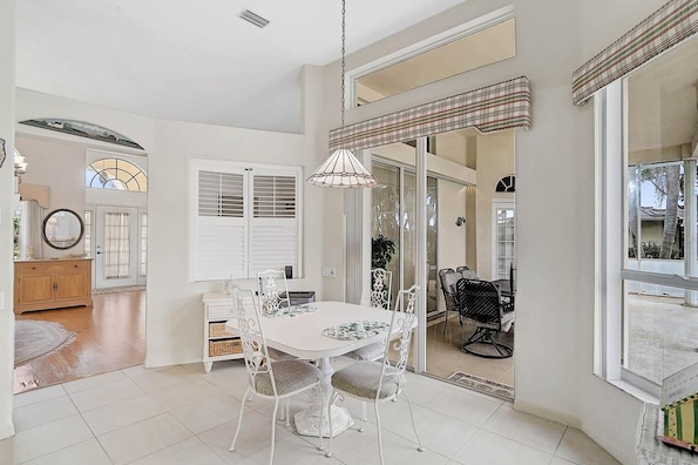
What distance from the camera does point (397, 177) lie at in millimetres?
4408

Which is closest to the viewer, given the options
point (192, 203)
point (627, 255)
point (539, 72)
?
point (627, 255)

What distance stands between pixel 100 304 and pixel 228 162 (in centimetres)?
504

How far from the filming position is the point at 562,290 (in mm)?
2609

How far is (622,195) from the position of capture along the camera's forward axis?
2.31 metres

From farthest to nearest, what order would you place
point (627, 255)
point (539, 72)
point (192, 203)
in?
point (192, 203) → point (539, 72) → point (627, 255)

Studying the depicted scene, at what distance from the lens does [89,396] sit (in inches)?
118

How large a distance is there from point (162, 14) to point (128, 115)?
103 centimetres

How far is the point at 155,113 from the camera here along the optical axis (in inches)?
231

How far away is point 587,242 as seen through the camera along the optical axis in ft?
8.01

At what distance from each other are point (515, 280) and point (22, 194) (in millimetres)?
8562

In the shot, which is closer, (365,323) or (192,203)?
(365,323)

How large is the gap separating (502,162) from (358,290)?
2543 mm

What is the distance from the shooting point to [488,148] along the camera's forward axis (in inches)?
187

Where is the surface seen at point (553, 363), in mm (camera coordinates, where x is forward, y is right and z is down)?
(2642, 1576, 1011)

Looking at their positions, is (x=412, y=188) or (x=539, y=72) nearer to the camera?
(x=539, y=72)

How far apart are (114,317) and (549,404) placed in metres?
6.36

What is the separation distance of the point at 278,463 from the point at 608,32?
11.3 feet

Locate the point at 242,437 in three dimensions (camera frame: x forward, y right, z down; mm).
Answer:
(2383, -741, 1425)

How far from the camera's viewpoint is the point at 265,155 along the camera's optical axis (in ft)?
13.7

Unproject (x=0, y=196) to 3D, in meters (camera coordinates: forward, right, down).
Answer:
(2.40, -2.40, -0.24)

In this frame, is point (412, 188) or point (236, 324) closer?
point (236, 324)

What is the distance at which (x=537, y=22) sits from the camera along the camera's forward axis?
2.72 metres
